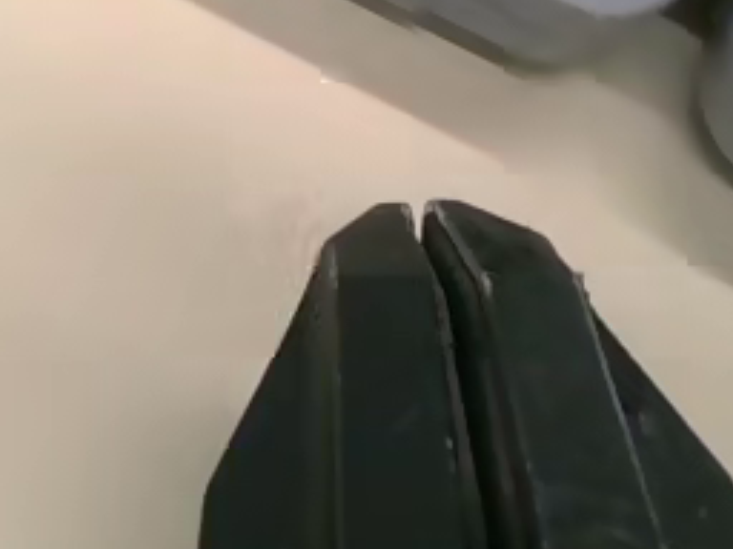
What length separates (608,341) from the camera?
0.074 meters

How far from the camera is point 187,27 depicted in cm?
14.7

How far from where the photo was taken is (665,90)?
16.0 centimetres

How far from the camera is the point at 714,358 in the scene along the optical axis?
0.148m

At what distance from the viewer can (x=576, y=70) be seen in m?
0.158

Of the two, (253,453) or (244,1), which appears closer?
(253,453)

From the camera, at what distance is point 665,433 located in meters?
0.069

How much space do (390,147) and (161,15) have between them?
3.5 cm

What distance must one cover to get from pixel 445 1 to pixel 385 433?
8.5cm

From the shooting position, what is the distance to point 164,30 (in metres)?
0.146

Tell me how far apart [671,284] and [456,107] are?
0.036m

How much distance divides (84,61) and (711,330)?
8.8 centimetres

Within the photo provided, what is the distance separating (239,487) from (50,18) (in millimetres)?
94

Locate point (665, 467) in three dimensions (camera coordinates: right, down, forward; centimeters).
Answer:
(1.7, 1.1, 6.7)

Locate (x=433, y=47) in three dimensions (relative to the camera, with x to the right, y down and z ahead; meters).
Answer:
(0.009, -0.032, 0.154)

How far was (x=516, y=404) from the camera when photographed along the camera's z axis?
0.219 ft

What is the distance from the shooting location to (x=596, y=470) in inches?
2.51

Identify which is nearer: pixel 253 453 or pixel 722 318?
pixel 253 453

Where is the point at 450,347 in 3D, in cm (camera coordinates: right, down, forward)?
(0.5, 0.4, 7.3)

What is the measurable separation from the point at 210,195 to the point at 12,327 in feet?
0.093
